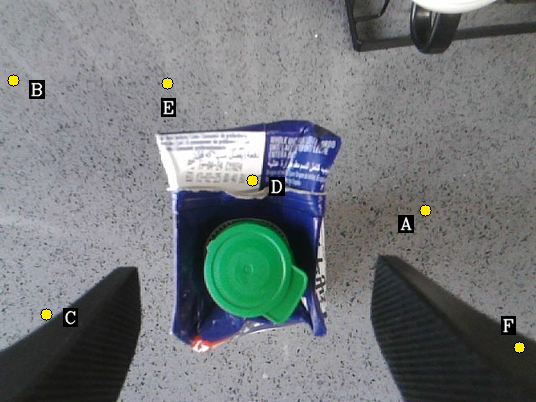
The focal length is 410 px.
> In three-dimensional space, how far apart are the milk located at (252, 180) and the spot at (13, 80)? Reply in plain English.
The milk located at (252, 180) and the spot at (13, 80) are 33.0 cm apart.
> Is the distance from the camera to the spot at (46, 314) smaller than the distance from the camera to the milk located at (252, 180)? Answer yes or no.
No
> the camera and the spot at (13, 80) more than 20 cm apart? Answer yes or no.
Yes
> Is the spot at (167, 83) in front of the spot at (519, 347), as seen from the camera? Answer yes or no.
No
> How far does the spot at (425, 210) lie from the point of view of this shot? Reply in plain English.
The range from the camera to the spot at (425, 210) is 34.2 cm.
